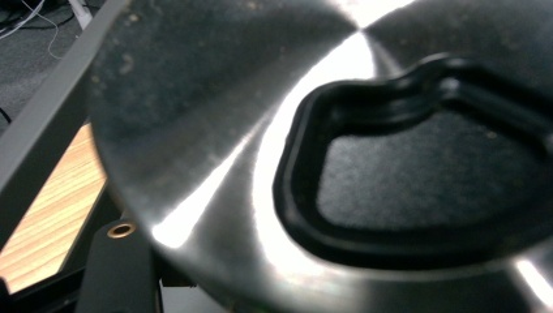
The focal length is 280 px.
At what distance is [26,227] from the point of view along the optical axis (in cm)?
35.8

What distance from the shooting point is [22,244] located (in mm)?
342
